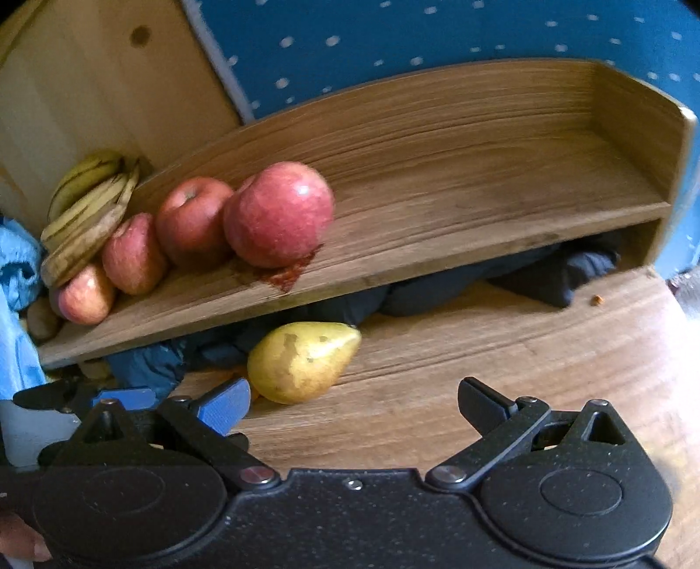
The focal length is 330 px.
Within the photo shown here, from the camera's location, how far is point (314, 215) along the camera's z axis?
17.8 cm

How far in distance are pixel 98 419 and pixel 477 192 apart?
0.224 meters

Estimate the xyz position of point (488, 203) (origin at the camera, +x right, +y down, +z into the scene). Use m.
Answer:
(0.084, -0.062, 0.187)

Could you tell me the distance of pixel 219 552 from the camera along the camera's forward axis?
0.035 m

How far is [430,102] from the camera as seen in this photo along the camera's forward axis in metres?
0.198

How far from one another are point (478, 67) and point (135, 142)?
28.1 cm

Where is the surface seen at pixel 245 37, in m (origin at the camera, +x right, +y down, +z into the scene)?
(-0.074, -0.181, 0.160)

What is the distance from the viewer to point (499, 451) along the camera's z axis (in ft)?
0.206

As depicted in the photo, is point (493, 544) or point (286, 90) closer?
point (493, 544)

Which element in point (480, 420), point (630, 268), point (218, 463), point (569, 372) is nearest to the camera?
point (218, 463)

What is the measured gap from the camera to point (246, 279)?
0.213 meters

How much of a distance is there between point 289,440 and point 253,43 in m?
0.276

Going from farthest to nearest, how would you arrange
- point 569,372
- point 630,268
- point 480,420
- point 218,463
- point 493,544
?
point 630,268 → point 569,372 → point 480,420 → point 218,463 → point 493,544

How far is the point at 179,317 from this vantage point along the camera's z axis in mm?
213

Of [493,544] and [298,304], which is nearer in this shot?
[493,544]

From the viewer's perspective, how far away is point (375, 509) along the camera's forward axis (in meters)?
0.048

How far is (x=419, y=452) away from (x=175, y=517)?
6.48 inches

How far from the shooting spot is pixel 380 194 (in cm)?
22.1

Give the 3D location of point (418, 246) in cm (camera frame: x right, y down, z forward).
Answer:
(3.7, -3.2, 18.4)

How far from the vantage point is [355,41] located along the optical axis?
6.67 inches

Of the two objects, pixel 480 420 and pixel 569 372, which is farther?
pixel 569 372

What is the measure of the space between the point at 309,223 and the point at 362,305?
0.067 meters

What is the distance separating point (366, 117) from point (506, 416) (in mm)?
208
